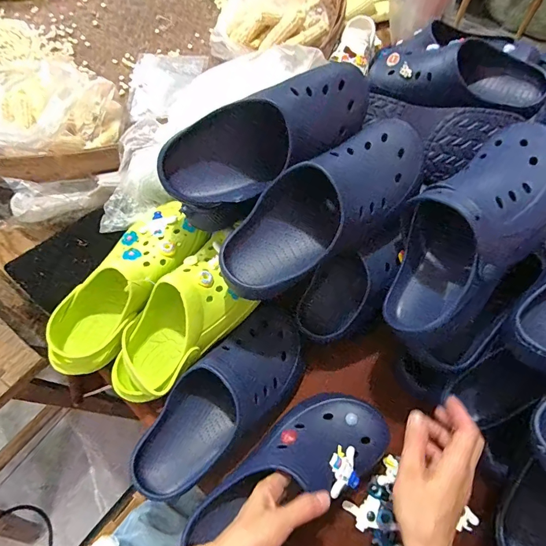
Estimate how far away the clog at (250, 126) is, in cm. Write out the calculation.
Edges: (169, 194), (365, 76)
Physical size ≈ 28.2 cm
Size in the image = √((365 − 169)² + (194 − 76)²) = 229 px
Focal length ≈ 380 px
Distance = focal length × physical size / size in the image = 380 × 28.2 / 229 = 46.8 cm
